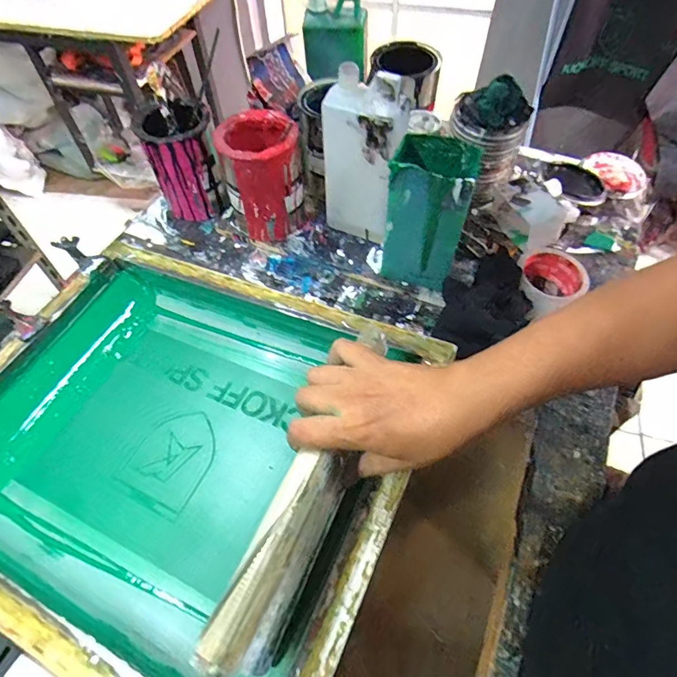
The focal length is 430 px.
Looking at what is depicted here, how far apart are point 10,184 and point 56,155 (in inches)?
9.76

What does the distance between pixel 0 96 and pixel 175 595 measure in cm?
224.3

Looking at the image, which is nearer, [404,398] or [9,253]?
[404,398]

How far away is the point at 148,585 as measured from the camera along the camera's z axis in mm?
392

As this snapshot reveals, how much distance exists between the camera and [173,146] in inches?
23.27

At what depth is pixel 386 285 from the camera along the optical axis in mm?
616

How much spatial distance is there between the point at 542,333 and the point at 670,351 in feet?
0.30

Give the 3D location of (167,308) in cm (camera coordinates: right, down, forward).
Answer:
(-23.5, -4.1, 59.0)

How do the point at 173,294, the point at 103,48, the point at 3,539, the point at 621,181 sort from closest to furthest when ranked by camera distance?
the point at 3,539, the point at 173,294, the point at 621,181, the point at 103,48

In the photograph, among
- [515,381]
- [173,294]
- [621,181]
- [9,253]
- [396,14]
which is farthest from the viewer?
[396,14]

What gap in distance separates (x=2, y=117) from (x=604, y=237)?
7.826 ft

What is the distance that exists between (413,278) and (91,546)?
474 mm

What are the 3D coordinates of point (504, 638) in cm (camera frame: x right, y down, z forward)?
(15.3, 27.7, 39.7)

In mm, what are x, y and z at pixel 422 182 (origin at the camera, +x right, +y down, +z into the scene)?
(90, -167, 462)

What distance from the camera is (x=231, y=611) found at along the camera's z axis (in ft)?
0.88

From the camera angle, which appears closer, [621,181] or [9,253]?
[621,181]

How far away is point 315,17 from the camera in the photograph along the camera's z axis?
62.1 cm

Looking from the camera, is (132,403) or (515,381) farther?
(132,403)

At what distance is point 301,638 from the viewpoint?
35.9 cm

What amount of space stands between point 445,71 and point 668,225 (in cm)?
122.3

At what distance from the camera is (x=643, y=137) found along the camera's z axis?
1.47 metres

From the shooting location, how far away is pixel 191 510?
16.85 inches

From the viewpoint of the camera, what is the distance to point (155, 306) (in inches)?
23.44
